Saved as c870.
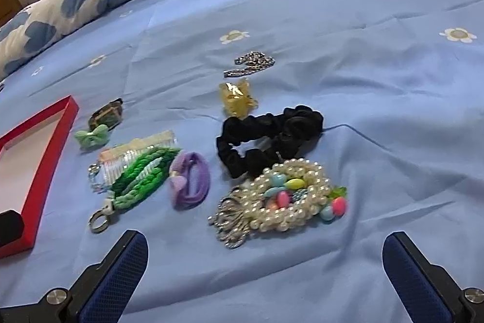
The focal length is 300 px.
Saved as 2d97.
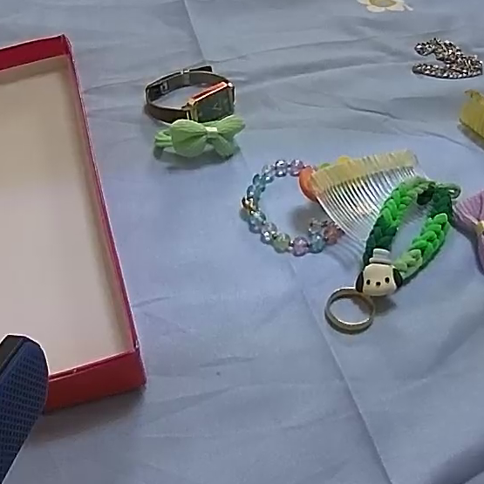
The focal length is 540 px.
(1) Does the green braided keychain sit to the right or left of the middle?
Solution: Right
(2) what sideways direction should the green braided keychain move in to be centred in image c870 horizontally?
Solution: Right
